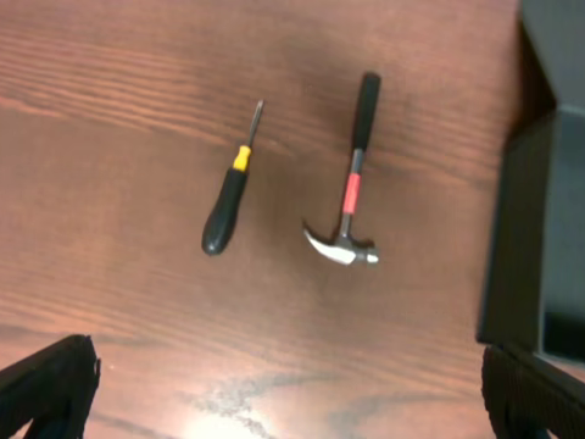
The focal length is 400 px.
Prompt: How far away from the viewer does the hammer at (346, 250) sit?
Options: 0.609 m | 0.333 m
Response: 0.333 m

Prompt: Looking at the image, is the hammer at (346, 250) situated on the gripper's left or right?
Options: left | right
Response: right

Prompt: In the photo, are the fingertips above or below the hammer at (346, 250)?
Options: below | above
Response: below

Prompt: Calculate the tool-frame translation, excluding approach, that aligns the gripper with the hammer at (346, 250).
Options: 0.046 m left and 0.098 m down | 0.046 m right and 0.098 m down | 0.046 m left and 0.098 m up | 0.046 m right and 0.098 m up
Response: 0.046 m right and 0.098 m down

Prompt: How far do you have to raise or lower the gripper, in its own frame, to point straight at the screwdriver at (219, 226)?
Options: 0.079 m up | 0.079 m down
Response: 0.079 m down

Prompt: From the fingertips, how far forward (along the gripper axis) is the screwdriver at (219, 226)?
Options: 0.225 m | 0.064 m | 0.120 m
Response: 0.225 m

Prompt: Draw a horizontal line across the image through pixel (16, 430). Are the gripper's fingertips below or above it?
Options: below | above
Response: above

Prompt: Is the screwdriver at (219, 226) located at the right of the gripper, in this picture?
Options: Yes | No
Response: No

